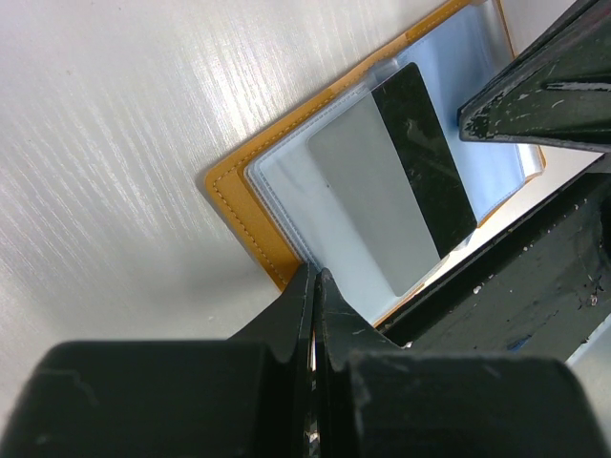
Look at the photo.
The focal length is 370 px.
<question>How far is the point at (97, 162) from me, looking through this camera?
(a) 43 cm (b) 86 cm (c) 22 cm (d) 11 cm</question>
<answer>(d)</answer>
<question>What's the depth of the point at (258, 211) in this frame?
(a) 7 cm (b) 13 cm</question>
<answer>(b)</answer>
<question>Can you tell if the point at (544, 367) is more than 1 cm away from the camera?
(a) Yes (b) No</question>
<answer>(a)</answer>
